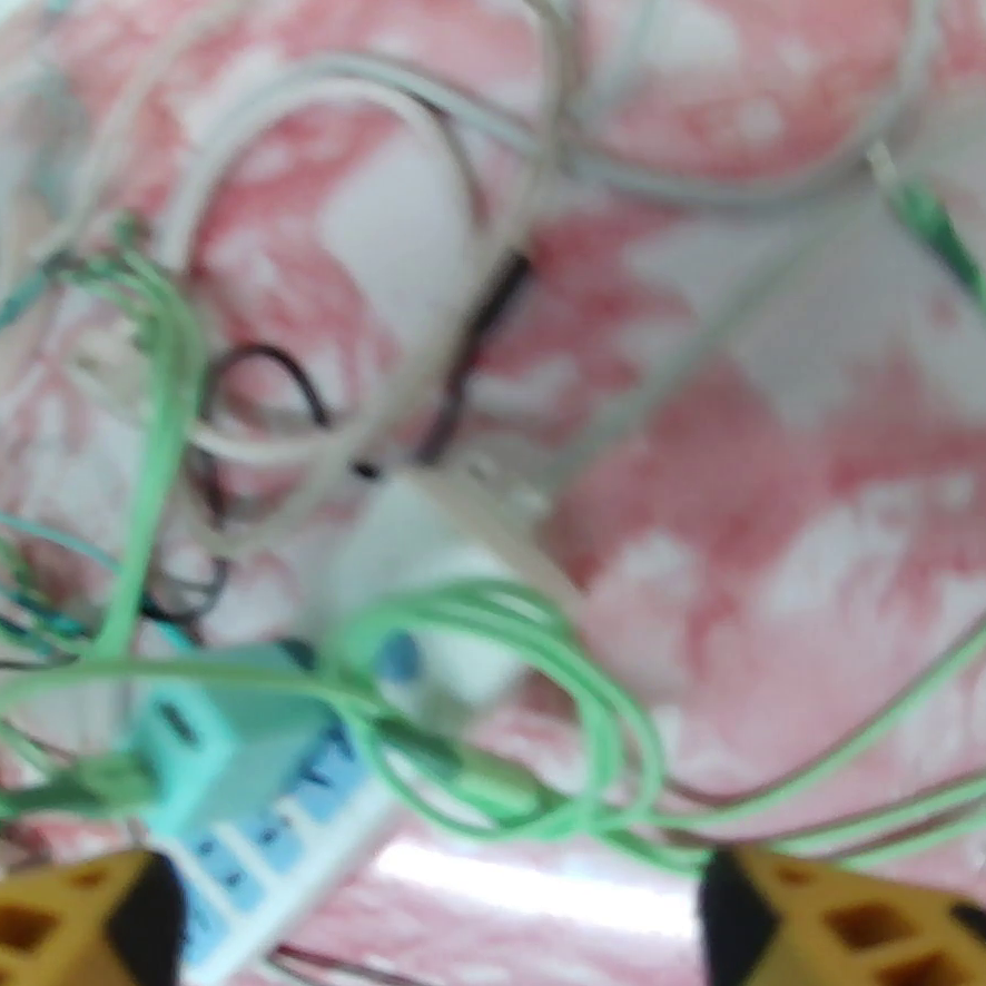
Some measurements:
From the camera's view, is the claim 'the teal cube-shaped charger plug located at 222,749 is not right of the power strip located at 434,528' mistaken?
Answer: no
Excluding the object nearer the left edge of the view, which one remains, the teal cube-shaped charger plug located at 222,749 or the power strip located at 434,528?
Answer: the power strip
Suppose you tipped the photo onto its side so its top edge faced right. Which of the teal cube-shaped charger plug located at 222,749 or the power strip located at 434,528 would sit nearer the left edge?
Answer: the teal cube-shaped charger plug
